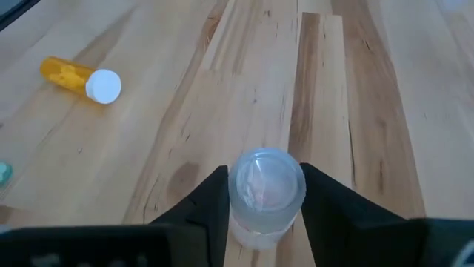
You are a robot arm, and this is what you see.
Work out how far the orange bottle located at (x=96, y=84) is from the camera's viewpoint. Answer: ~18.3 cm
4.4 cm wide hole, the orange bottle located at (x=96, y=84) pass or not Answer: yes
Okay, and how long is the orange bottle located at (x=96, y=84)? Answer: ~7.1 cm
